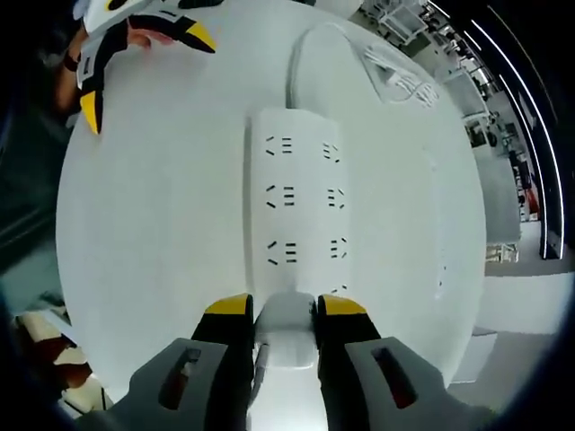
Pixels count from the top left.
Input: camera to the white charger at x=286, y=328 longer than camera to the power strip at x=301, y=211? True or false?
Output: false
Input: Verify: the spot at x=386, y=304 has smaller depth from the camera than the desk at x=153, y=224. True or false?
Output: false
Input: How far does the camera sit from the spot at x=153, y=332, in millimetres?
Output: about 128 mm
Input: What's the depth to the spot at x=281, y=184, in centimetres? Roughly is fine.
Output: about 16 cm
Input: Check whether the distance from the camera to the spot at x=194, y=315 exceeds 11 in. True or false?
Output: false
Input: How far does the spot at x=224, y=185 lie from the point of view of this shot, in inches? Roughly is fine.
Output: about 7 in
